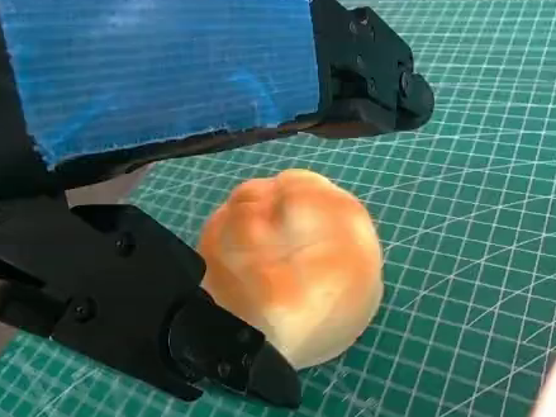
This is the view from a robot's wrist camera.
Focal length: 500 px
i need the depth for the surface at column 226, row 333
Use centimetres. 11.1 cm.
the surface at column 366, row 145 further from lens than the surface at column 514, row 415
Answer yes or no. Yes.
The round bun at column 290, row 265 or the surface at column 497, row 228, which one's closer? The round bun at column 290, row 265.
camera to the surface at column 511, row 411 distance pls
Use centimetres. 15.4 cm.
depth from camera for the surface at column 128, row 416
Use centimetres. 19.7 cm.
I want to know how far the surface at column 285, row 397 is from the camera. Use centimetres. 13.4 cm.
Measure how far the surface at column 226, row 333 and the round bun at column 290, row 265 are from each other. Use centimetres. 5.3 cm.
